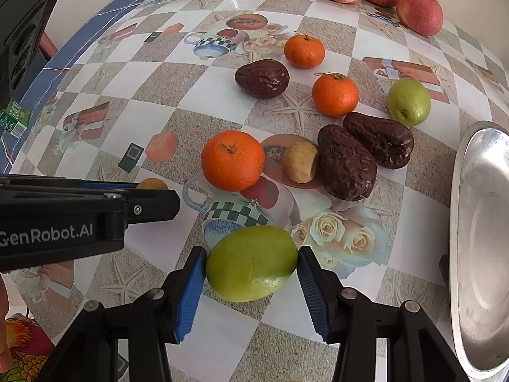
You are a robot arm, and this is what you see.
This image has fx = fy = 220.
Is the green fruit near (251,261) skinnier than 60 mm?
yes
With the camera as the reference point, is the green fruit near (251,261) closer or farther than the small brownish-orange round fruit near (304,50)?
closer
